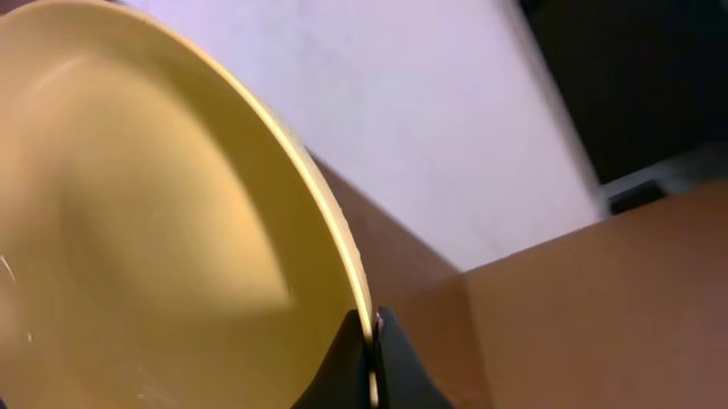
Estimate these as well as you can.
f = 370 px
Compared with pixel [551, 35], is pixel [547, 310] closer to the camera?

No.

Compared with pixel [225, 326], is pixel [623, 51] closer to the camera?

No.

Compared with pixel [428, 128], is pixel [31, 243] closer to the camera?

Yes.

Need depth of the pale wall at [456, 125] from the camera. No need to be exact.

0.61 m.

